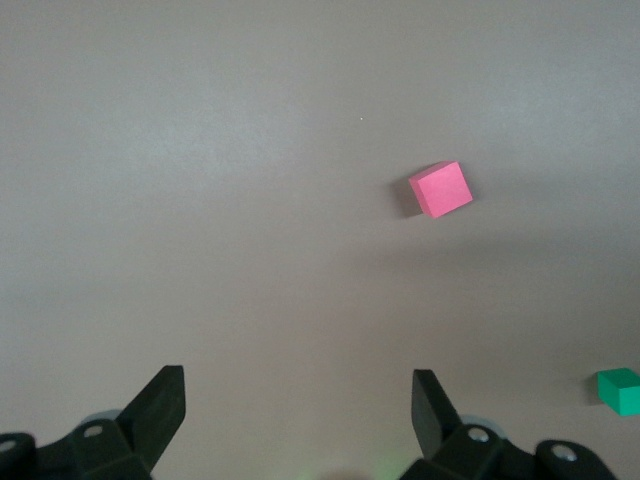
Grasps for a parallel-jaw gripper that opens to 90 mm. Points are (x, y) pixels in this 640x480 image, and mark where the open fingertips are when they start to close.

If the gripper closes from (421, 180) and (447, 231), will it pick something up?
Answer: No

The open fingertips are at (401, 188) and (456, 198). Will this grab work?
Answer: No

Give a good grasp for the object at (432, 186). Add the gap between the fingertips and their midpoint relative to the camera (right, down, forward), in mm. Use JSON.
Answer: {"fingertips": [[423, 163], [454, 212]], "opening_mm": 86, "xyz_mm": [169, -81, 562]}

